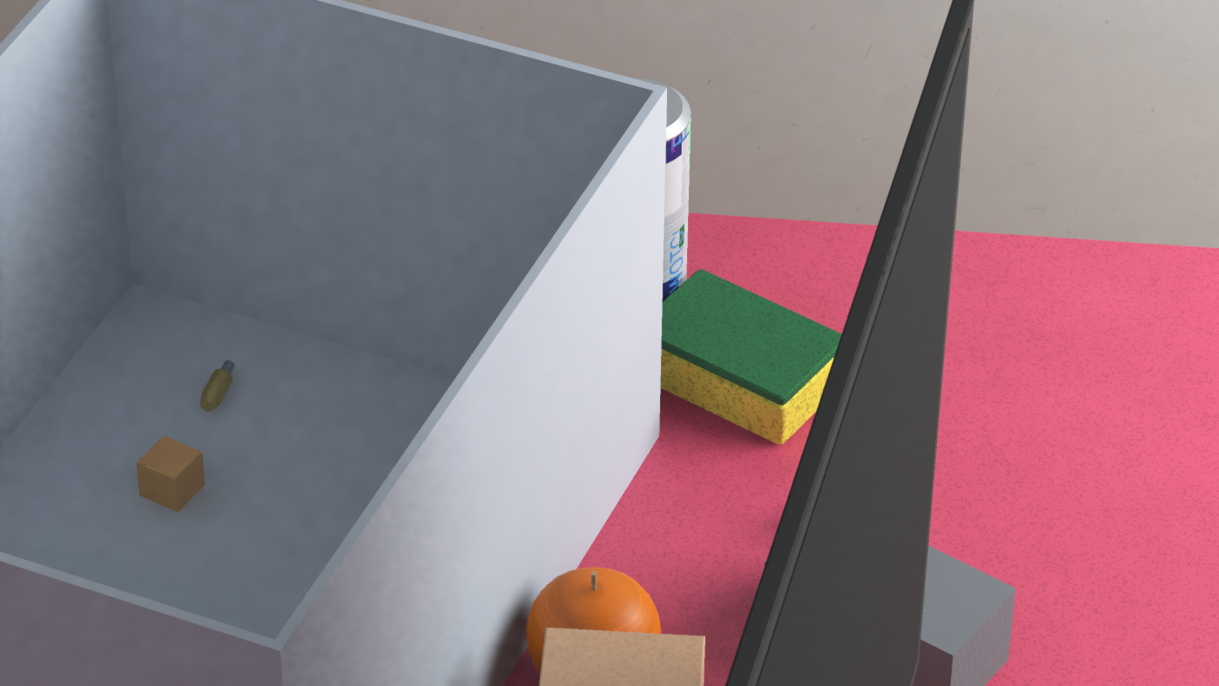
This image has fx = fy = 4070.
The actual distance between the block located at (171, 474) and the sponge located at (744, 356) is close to 0.3m.
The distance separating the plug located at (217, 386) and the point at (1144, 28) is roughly 0.6m.
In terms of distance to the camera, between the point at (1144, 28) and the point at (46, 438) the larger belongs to the point at (1144, 28).
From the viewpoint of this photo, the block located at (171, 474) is 2.0m away.
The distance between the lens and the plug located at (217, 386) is 2.0m.
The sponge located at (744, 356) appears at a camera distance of 2.0m.
